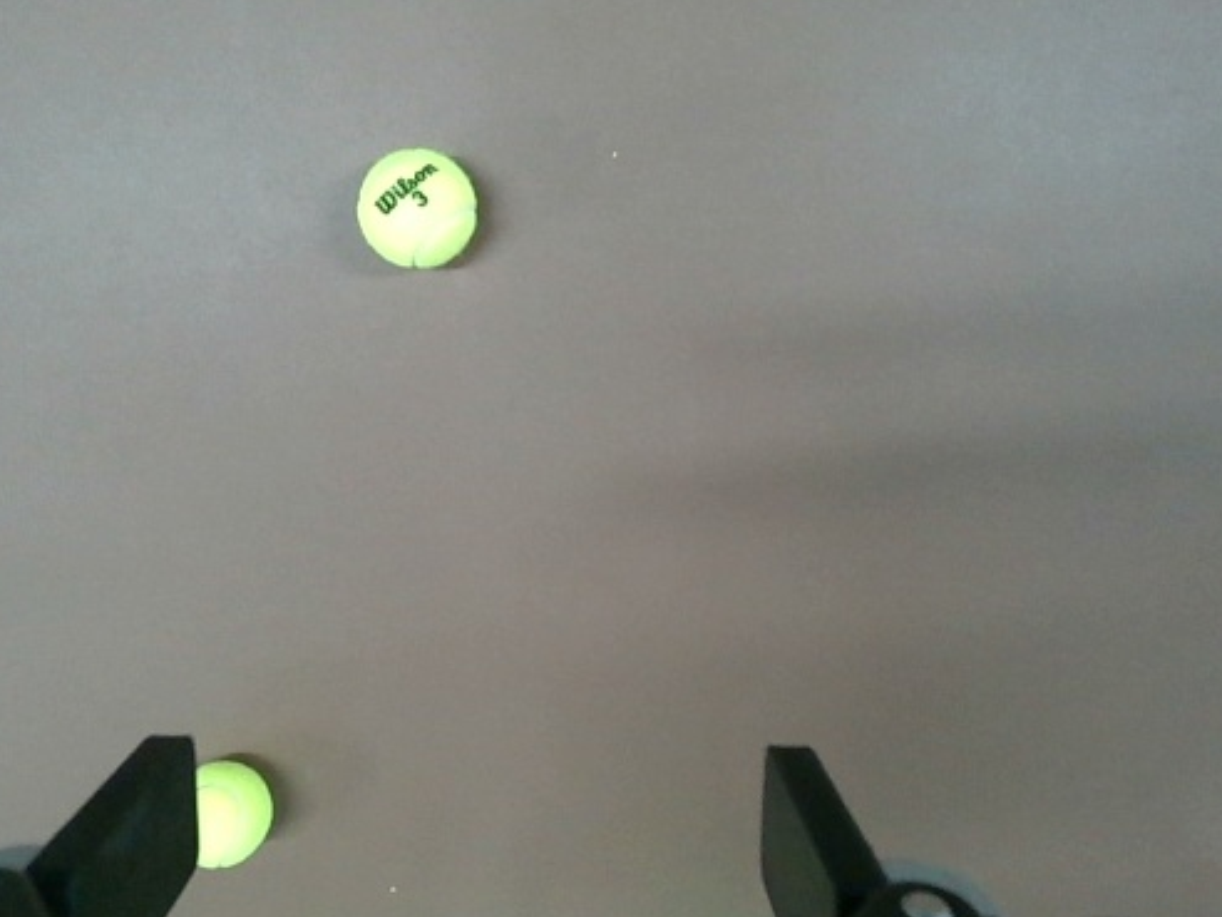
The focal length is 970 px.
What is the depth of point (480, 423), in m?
0.621
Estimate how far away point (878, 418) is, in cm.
61.9
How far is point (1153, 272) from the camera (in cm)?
60.0
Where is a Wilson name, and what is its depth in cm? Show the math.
Pixel: (418, 209)
Endpoints: (356, 208), (478, 208)
Apparent span = 478 - 356 = 122 px
True span ≈ 6.9 cm
Depth = focal length * true span / apparent span = 970 * 6.9 / 122 = 54.9 cm
